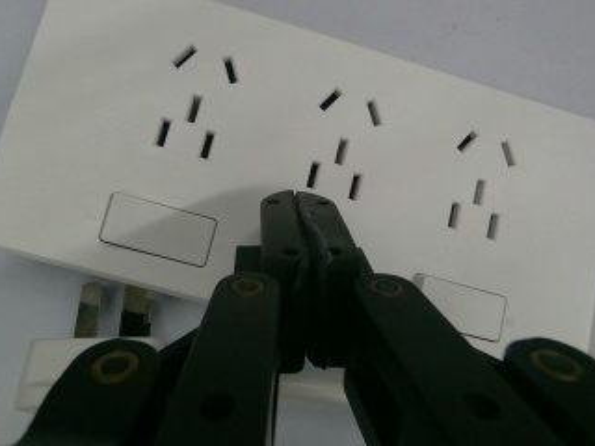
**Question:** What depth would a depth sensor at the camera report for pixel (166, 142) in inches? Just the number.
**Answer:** 4.4

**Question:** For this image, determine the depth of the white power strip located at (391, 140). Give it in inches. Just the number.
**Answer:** 4.8

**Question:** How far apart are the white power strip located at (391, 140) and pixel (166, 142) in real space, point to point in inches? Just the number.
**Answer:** 2.6

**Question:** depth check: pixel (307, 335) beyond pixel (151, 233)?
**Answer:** no

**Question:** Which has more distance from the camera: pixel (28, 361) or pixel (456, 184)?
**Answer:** pixel (456, 184)

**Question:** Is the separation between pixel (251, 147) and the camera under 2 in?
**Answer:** no

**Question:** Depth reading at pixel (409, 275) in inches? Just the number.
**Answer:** 4.7

